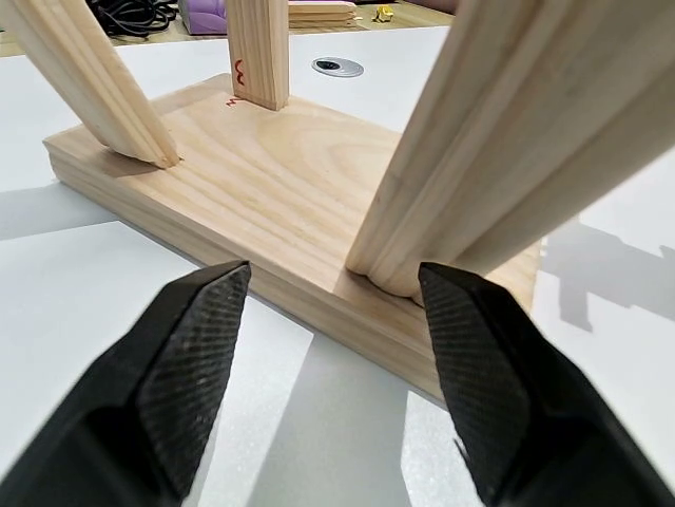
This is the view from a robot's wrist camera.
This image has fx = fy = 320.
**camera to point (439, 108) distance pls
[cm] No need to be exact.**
7

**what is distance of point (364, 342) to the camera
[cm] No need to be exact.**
13

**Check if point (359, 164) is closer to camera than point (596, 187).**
nope

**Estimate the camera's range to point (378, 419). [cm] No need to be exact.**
11

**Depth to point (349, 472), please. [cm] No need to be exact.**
10

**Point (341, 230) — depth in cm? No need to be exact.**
15

